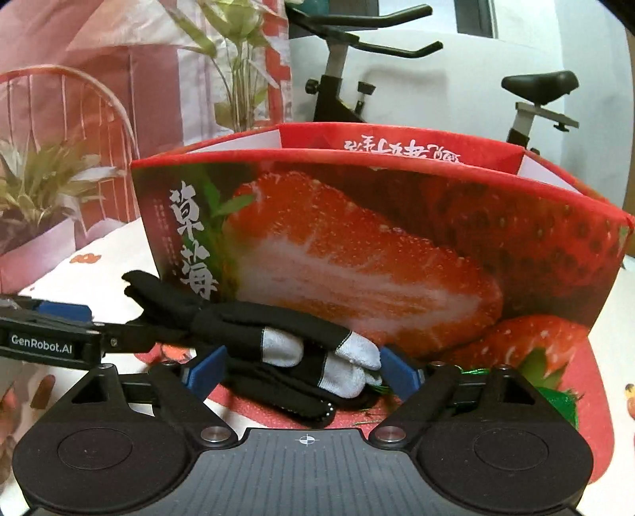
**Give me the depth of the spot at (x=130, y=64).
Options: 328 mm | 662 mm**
328 mm

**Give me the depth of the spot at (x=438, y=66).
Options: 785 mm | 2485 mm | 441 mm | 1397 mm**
785 mm

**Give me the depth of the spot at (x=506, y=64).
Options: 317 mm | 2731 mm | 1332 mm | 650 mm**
650 mm

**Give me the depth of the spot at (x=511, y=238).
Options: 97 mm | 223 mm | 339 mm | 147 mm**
97 mm

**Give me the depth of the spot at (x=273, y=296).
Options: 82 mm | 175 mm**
175 mm

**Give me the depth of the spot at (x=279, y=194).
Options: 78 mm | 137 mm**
137 mm

